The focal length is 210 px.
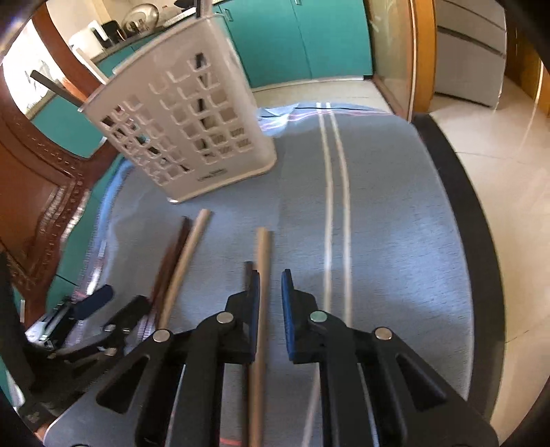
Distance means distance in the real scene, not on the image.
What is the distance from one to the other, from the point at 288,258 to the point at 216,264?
6.1 centimetres

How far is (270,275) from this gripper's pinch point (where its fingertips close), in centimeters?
2.0

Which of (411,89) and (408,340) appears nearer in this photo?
(408,340)

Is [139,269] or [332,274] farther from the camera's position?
[139,269]

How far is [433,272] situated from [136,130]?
0.826ft

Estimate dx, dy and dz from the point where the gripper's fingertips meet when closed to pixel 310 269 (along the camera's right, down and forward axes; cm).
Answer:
(2.5, -0.5, 1.3)

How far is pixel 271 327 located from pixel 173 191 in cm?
17.7

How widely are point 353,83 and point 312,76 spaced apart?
28.0cm

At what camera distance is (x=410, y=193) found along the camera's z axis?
13.8 centimetres

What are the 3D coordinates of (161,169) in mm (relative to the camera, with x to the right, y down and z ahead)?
(-113, -55, 190)

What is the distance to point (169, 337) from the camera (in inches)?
2.46

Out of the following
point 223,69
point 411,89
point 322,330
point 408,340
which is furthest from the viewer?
point 411,89

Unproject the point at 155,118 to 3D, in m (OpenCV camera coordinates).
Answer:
(-0.097, -0.087, 0.140)

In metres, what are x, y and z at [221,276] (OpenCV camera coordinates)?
(-0.040, 0.042, 0.161)

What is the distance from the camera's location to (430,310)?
0.093 m

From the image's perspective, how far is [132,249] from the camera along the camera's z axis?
210 millimetres

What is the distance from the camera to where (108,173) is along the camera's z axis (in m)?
0.238

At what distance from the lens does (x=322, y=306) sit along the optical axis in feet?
0.413

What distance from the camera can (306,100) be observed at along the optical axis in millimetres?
1089

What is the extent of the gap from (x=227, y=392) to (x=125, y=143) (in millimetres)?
223

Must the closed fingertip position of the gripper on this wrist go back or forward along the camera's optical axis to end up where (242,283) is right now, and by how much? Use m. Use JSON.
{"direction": "forward", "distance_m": 0.023}

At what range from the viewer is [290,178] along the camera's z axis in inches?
7.48

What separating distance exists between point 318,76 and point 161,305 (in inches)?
59.78

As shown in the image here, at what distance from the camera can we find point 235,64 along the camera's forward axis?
0.422ft

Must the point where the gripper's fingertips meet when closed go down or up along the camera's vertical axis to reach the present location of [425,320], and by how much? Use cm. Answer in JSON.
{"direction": "down", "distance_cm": 2.1}

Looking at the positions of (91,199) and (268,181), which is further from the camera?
(91,199)

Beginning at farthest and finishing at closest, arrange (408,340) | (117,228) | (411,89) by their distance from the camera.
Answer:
(411,89) > (117,228) > (408,340)
